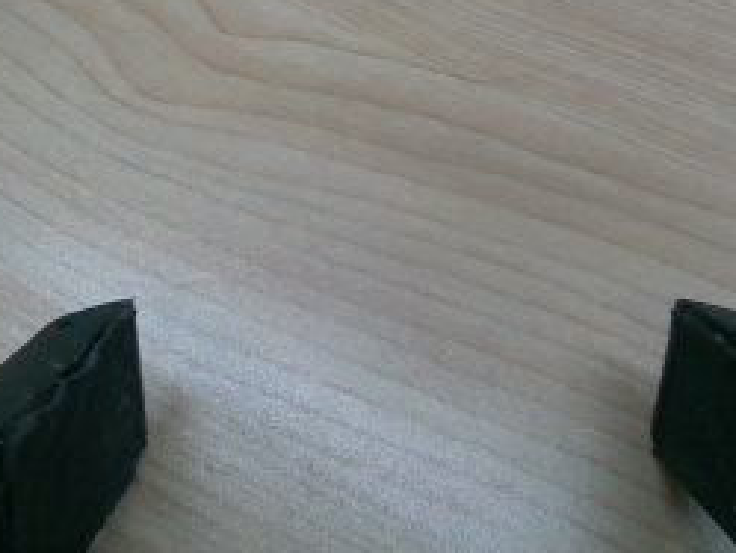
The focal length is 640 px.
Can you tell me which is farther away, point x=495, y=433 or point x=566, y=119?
I think point x=566, y=119.
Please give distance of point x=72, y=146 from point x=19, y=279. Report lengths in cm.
About 3.1 cm apart.
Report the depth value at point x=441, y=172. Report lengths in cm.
It's 12.7 cm away.
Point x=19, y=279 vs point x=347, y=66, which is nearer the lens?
Point x=19, y=279 is the nearer one.
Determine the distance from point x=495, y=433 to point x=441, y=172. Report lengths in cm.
That's roughly 5.2 cm.
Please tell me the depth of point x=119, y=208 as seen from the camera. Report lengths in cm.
I'd estimate 12.1 cm.
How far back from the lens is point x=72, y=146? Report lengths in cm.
12.8 cm, roughly.
